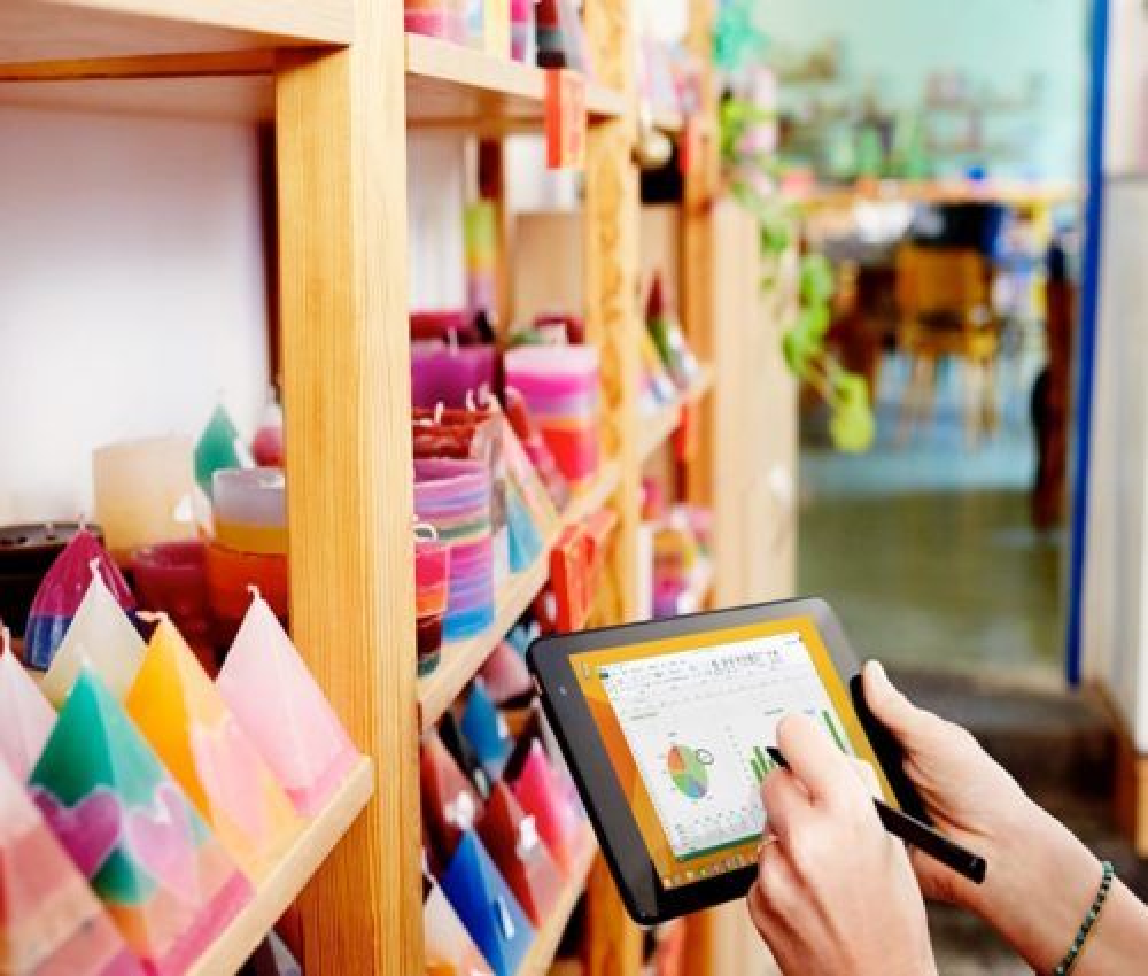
Prompt: Guess how far pixel (476, 554) is from the lens.
a) 1.01 m b) 3.84 m c) 2.46 m d) 1.57 m
Response: d

Prompt: camera to the pyramid candle at (210, 754) distance pls
a) 1.24 m b) 2.55 m
Response: a

Prompt: So how far is pixel (568, 690) from the candle at (134, 832)?
a) 0.36 m b) 0.08 m c) 0.17 m
Response: a

Prompt: I want to know how far pixel (795, 669) is from the pyramid candle at (210, 754).
a) 0.44 m b) 0.73 m c) 1.19 m d) 0.27 m
Response: a

Prompt: Can you tell how far the candle at (134, 832) is from the camera?
a) 2.43 m b) 1.15 m
Response: b

Prompt: For the log: distance between pixel (256, 12) and pixel (476, 554)?
a) 0.64 m b) 0.33 m c) 0.46 m d) 0.23 m
Response: c

Prompt: Pixel (568, 690) is how far from the camera?
a) 1.46 m b) 0.97 m
Response: a

Prompt: which one closer to camera, pixel (795, 669) or pixel (256, 12)?
a) pixel (795, 669) b) pixel (256, 12)
Response: b

